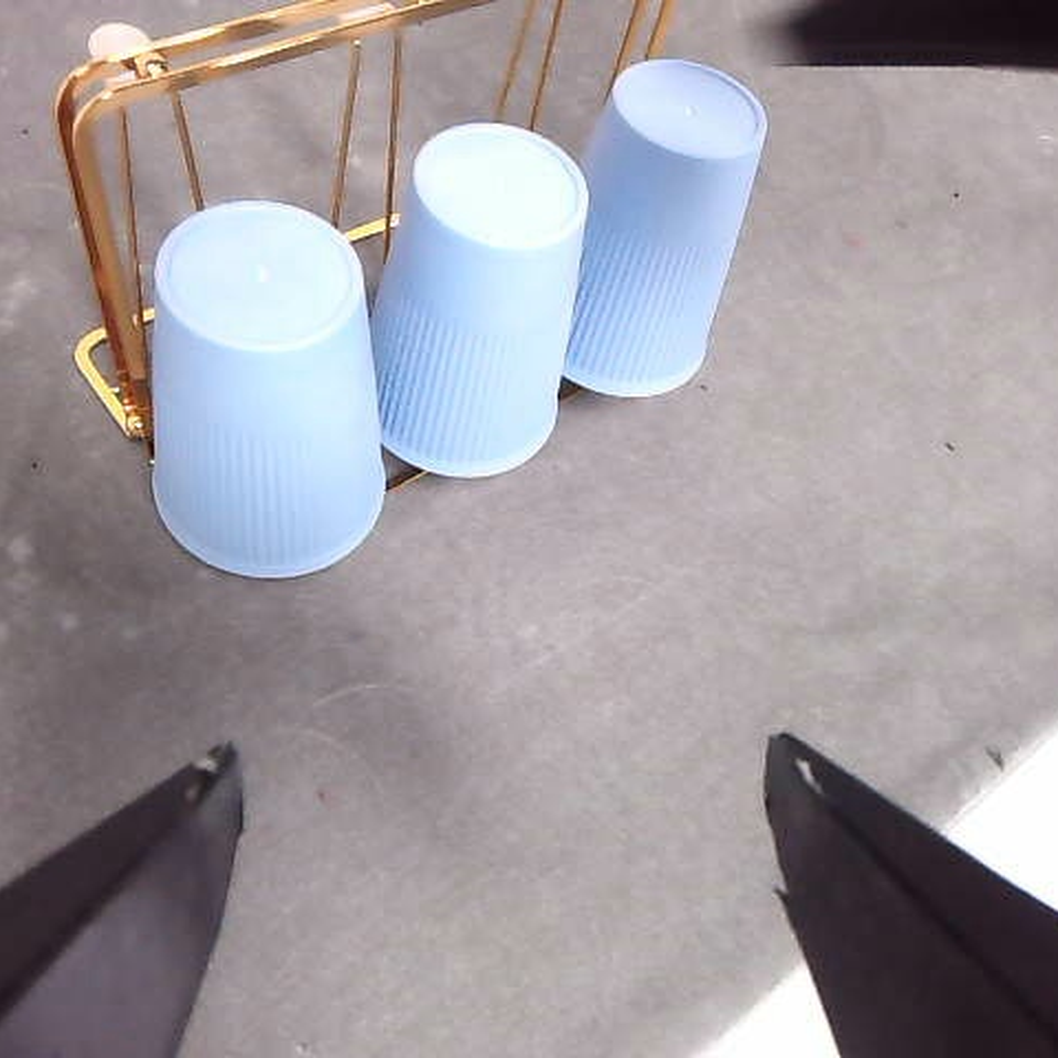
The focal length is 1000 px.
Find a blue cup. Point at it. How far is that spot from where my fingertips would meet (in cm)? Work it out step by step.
Where the fingertips would meet: at (514, 770), depth: about 12.3 cm
Blue cup: at (677, 137), depth: about 34.0 cm
Ahead = object depth - fingertip depth = 34.0 - 12.3 = 21.7 cm
Right of the fingertips: about 5.7 cm
Down from the fingertips: about -16.3 cm
Distance = sqrt(ahead^2 + right^2 + down^2) = sqrt(21.7^2 + 5.7^2 + (-16.3)^2) = 27.7 cm
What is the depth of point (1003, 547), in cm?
47.9
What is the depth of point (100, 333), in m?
0.434
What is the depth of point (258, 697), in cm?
37.6
